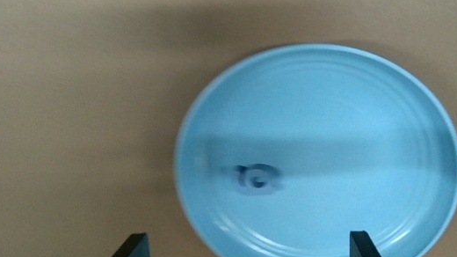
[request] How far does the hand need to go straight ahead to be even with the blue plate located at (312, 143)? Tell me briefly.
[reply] 90 mm ahead.
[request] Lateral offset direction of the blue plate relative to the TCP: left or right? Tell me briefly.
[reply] Right, that's it.
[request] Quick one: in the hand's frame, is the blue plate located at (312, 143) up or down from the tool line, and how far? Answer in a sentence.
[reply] Move 26 mm up.
